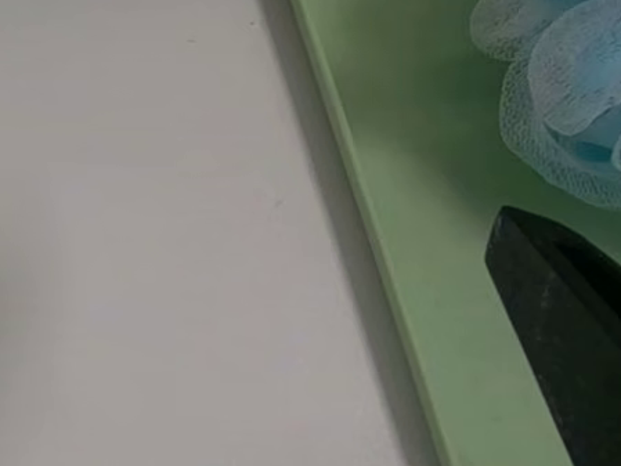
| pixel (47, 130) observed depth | 274 millimetres |
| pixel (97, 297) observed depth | 265 millimetres |
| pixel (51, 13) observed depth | 284 millimetres |
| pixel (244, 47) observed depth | 297 millimetres |
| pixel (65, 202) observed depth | 270 millimetres |
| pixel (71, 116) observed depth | 277 millimetres |
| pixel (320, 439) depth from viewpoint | 272 millimetres |
